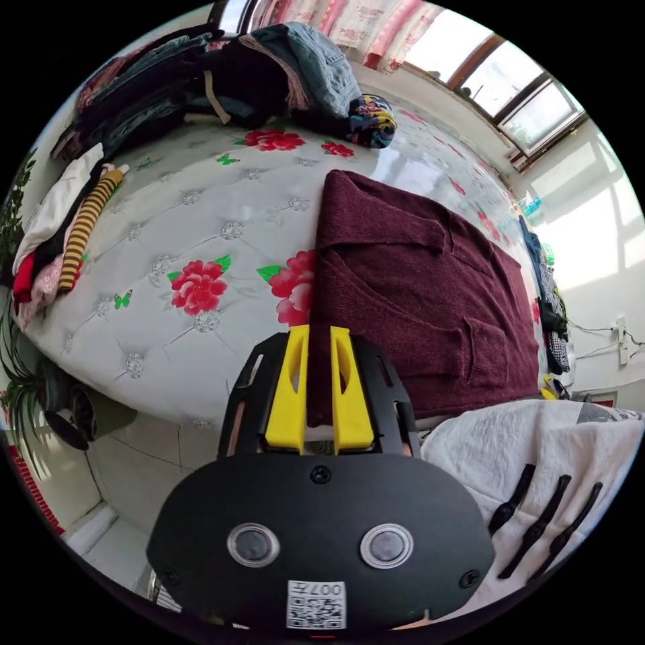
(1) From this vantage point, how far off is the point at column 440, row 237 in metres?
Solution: About 0.334 m
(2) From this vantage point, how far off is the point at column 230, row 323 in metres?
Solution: About 0.231 m
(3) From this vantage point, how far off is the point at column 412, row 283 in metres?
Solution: About 0.303 m
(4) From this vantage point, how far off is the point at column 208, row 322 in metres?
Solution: About 0.223 m
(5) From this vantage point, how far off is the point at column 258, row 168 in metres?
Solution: About 0.298 m
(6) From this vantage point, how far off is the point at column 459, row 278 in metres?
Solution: About 0.345 m
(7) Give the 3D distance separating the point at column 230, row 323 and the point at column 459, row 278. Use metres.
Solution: About 0.449 m
